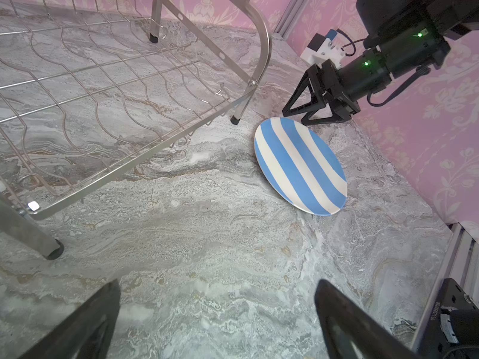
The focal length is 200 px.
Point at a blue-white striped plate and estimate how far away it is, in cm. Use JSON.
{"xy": [300, 166], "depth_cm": 38.2}
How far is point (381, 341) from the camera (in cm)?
6.2
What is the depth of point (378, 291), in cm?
30.9
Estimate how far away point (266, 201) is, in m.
0.314
